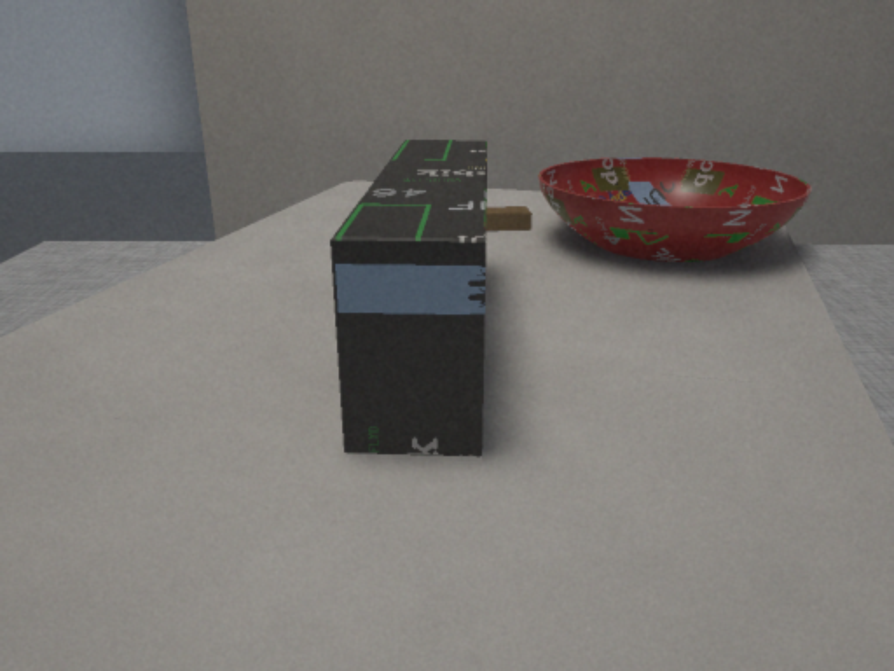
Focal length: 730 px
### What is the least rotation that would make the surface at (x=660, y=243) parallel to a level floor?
42°

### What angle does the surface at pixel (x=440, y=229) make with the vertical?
89°

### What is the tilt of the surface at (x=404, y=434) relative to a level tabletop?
90°

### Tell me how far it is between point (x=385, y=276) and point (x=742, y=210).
24.4 centimetres

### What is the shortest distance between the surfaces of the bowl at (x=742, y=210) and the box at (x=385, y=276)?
4.8 centimetres

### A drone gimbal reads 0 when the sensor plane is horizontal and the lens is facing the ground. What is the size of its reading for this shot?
67°

